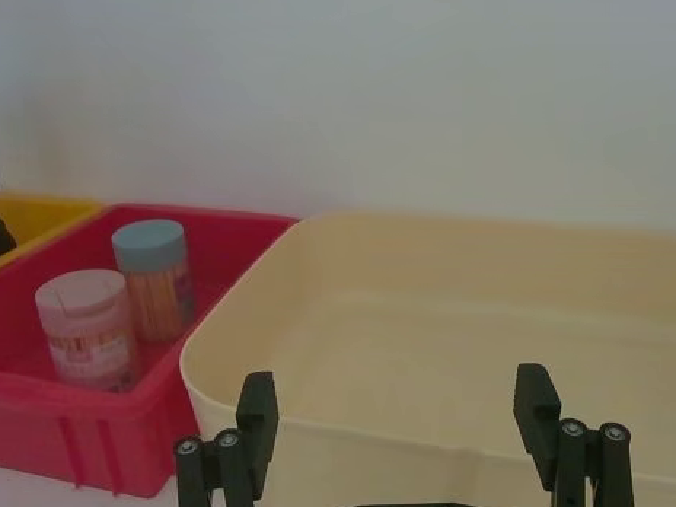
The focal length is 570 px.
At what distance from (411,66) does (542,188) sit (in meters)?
0.139

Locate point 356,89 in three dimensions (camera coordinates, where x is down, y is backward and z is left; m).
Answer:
(-0.130, -0.456, -0.015)

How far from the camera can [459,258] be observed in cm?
45.3

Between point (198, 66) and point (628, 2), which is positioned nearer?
point (628, 2)

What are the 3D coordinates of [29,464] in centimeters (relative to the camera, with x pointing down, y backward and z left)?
(11.8, -32.6, 17.2)

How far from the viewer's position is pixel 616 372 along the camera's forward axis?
387 millimetres

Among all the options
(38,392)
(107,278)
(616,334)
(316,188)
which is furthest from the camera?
(316,188)

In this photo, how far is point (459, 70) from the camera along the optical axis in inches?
16.63

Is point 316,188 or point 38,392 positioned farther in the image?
point 316,188

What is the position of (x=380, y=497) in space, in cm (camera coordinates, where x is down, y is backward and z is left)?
(10.2, -23.7, -1.8)

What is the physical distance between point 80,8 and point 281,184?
226mm

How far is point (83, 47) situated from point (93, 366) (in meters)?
0.316

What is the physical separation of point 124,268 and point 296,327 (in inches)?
5.02

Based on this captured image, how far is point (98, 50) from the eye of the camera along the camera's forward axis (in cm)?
51.5

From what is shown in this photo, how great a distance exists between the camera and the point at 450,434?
1.137 ft

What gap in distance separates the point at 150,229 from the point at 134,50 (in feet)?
0.603

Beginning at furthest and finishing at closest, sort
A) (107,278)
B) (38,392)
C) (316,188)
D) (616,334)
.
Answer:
(316,188)
(616,334)
(107,278)
(38,392)

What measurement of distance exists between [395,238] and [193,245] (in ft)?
0.586

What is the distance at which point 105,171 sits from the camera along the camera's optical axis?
22.22 inches

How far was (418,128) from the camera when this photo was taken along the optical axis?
0.453 m

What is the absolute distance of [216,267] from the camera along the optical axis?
0.506 metres

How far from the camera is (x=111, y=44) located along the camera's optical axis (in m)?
0.509

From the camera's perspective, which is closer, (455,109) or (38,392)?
(38,392)
